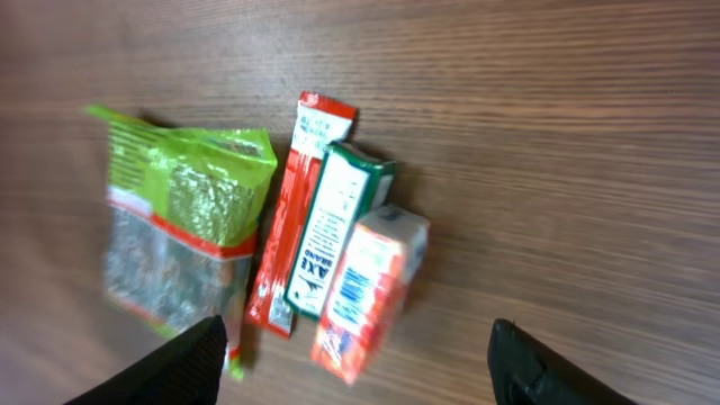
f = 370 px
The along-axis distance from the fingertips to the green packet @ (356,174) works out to 3.7 inches.
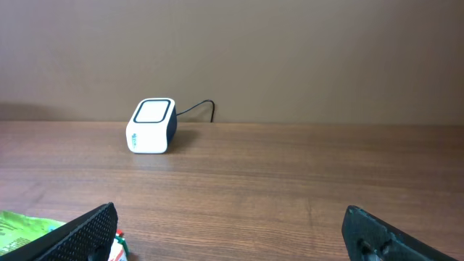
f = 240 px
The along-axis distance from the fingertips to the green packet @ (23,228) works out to 5.9 inches.
